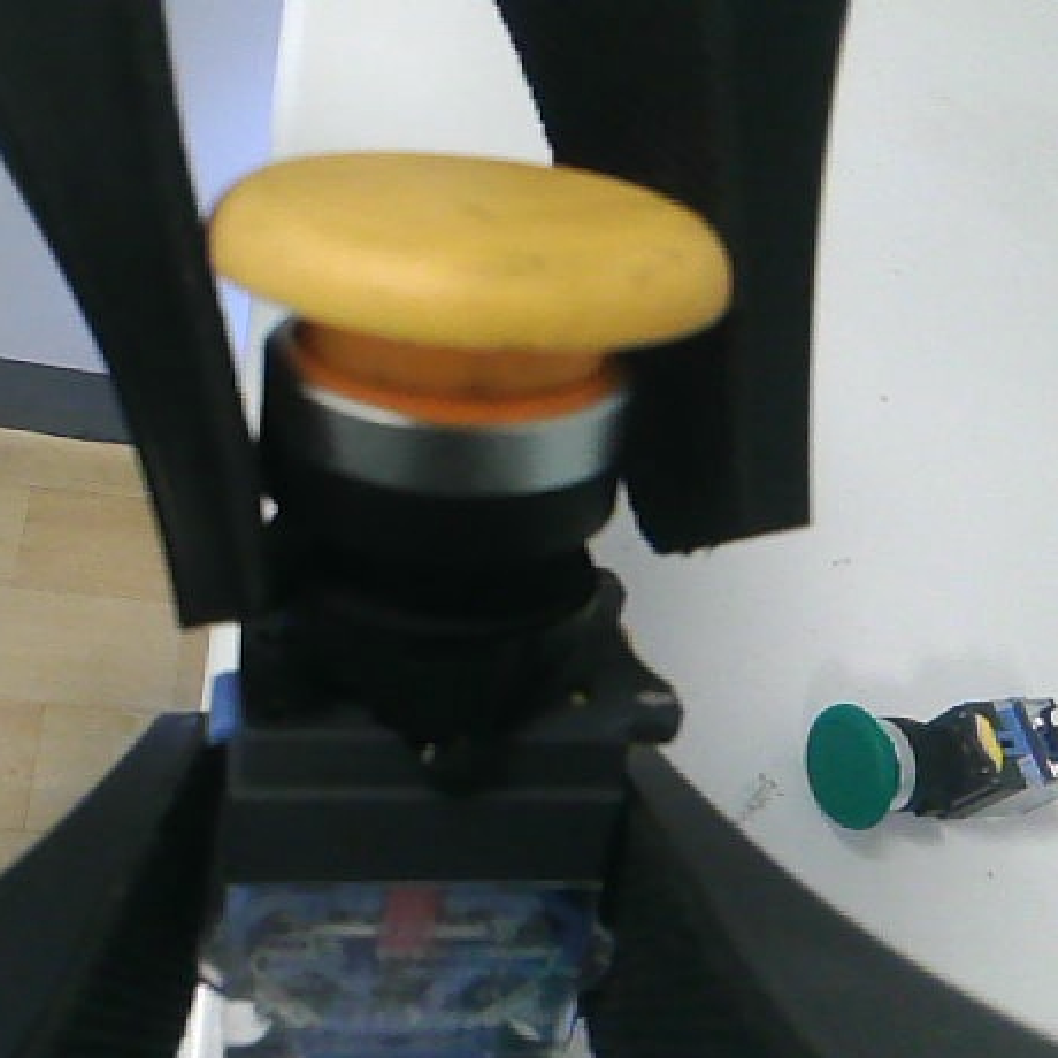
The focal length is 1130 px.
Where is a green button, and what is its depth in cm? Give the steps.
Position in the image: (849, 748)
Edge pixels: (854, 707), (854, 826)
Size in pixels = 826 - 707 = 119 px
Physical size ≈ 3.7 cm
Depth = focal length · physical size / size in pixels = 1130 · 3.7 / 119 = 35.1 cm
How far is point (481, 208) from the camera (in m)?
0.08
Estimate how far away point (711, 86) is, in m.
0.09
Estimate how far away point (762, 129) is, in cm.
8.9
